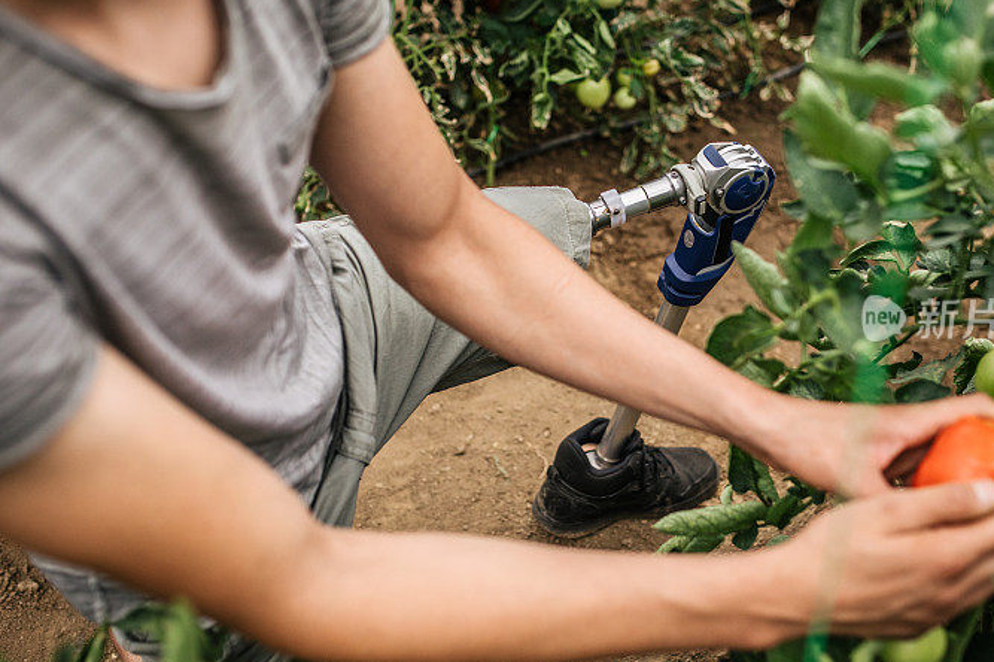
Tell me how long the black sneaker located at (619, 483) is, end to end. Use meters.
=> That's around 0.24 m.
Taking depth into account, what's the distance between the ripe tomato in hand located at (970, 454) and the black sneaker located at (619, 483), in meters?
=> ~0.84 m
